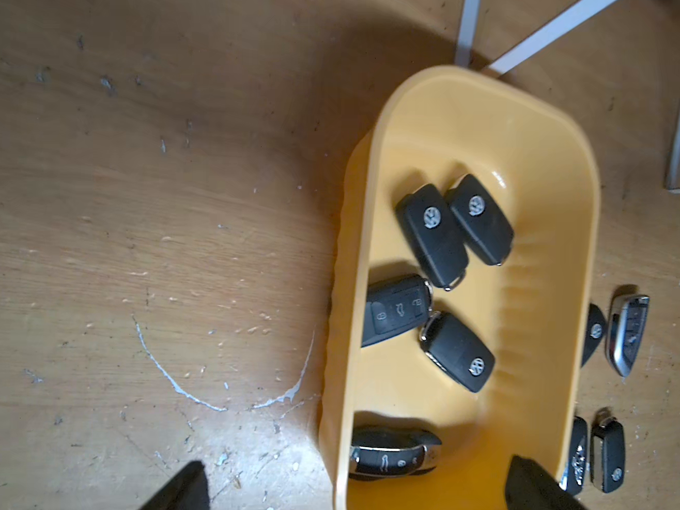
<question>How far does the hand have to reach forward to get level with the black car key at <425, 218> (cm)?</question>
<answer>~16.1 cm</answer>
<question>Camera frame question: should the TCP go up or down to point at the black car key at <425, 218>?</question>
<answer>up</answer>
<question>Relative to my fingertips, how far to the side is the black car key at <425, 218> (cm)?</question>
<answer>4.8 cm right</answer>
